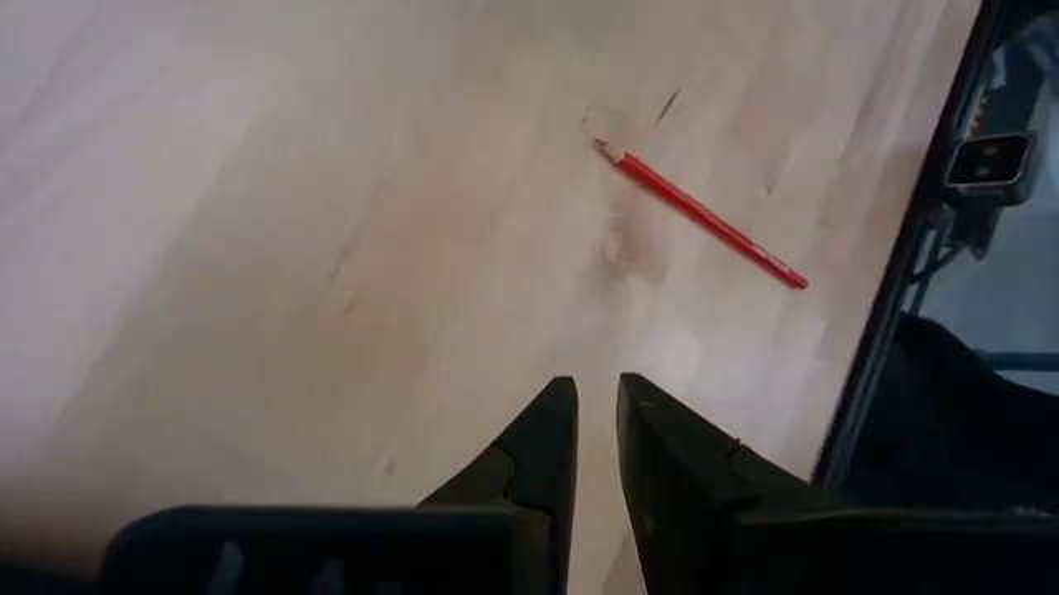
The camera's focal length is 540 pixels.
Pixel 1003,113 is 28 millimeters above the table.
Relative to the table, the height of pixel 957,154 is 17 millimeters.
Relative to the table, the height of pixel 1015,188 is 57 millimeters.
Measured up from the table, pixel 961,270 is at 30 millimeters.
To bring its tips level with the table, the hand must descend 121 millimeters.
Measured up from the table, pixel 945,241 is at 21 millimeters.
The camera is 209 millimeters above the table.
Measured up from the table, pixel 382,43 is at 0 millimeters.
